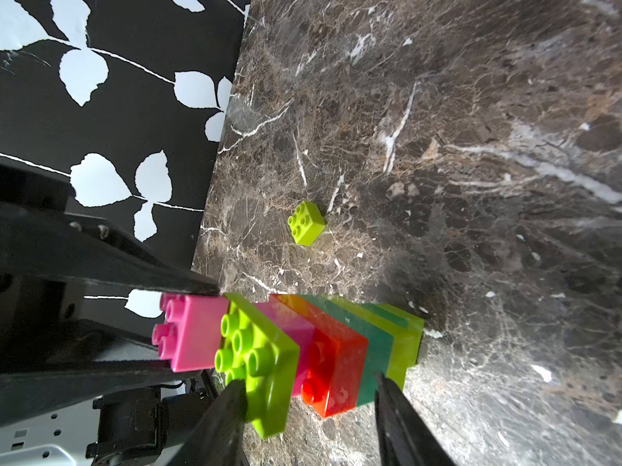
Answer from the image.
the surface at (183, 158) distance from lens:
60.1 centimeters.
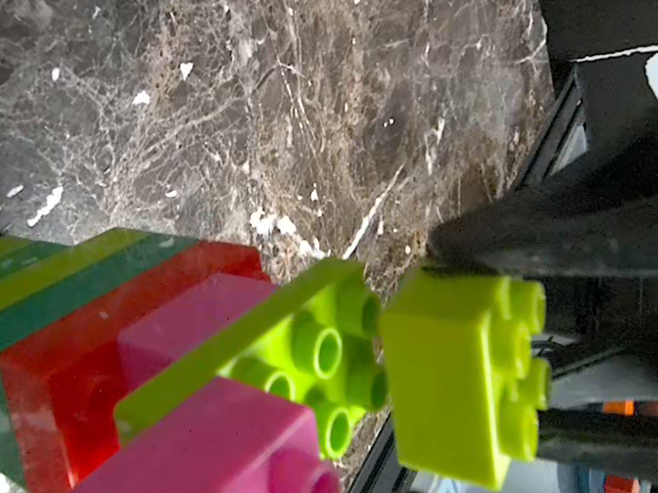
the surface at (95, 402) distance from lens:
12.4 centimeters.
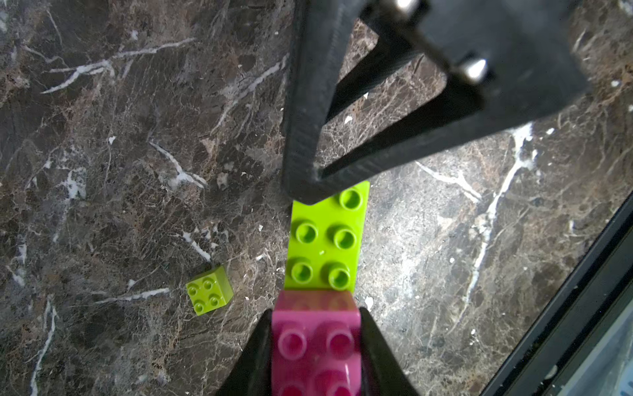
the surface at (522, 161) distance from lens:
21.2 centimeters.
